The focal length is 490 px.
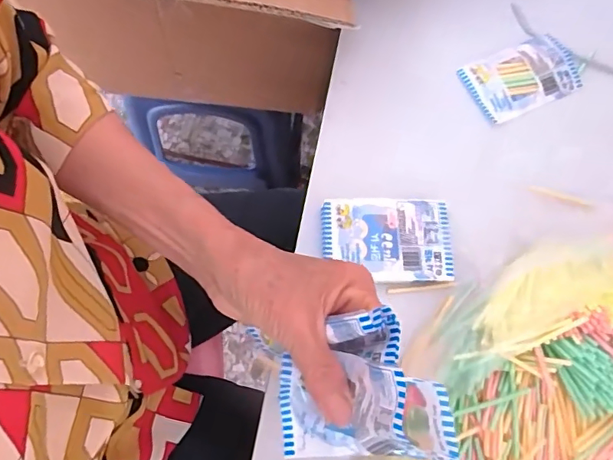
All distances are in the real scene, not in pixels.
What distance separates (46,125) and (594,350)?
418 millimetres

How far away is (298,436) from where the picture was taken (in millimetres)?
277

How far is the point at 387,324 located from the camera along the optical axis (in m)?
0.263

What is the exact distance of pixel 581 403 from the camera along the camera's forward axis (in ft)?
1.226

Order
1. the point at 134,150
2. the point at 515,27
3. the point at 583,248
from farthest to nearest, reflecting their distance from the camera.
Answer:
the point at 515,27
the point at 583,248
the point at 134,150

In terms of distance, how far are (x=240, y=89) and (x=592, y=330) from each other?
49.6cm

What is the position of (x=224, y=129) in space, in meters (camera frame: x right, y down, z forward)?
(-0.203, -0.245, 1.196)

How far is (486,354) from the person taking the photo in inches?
14.67

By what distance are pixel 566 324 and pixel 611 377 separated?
1.83 inches

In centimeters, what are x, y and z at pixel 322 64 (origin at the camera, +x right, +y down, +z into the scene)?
(1.8, -19.4, 58.0)

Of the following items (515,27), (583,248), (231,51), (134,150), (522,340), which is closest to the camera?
(134,150)

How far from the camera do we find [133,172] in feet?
1.025

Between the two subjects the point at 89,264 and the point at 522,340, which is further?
the point at 522,340

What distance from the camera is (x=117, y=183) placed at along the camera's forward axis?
0.317 metres

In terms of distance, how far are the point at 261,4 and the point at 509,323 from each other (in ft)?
1.016

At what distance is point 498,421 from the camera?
36.9 cm

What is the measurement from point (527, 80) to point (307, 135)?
749mm

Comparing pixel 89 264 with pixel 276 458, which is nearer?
pixel 89 264

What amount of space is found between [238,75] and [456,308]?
1.348 ft

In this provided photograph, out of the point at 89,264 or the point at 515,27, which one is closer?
the point at 89,264

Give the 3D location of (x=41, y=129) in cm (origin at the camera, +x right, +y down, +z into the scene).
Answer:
(-17.4, -6.6, 31.3)

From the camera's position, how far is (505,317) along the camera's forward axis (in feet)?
1.240

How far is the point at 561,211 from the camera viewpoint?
0.437 meters
